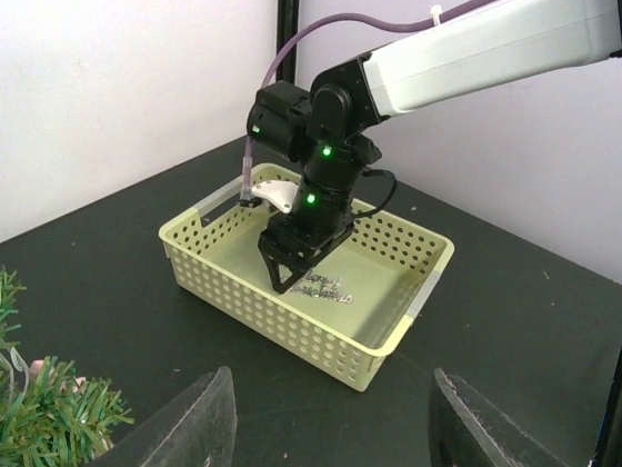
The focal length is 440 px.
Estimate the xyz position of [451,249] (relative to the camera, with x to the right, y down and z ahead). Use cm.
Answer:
(16.9, 1.9, 51.4)

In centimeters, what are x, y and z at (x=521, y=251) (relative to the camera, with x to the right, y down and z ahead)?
(32.3, 2.8, 65.1)

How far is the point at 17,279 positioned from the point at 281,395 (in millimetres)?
357

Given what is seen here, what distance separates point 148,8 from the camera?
0.625 meters

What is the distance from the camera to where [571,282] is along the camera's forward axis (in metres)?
0.603

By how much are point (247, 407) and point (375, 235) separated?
27.5 centimetres

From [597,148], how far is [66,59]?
0.732 meters

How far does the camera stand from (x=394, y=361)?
48.4 cm

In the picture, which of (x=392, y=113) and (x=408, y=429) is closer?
(x=392, y=113)

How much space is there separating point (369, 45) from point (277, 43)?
191 mm

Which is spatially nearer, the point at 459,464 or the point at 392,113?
the point at 459,464

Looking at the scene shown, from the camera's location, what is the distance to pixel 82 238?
0.601m

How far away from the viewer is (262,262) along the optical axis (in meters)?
0.589

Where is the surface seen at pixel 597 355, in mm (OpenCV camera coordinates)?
(350, 149, 507)

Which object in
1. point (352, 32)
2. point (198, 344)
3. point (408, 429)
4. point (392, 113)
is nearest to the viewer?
point (392, 113)

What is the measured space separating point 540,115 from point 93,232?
666 mm

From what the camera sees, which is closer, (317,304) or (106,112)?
(317,304)

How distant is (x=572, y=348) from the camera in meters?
0.514

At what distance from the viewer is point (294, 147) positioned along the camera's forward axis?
0.447m

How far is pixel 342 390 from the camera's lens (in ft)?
1.479

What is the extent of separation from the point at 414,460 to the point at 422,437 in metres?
0.025

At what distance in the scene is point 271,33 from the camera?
2.719 feet

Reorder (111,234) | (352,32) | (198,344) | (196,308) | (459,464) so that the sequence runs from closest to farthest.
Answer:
(459,464) → (198,344) → (196,308) → (111,234) → (352,32)
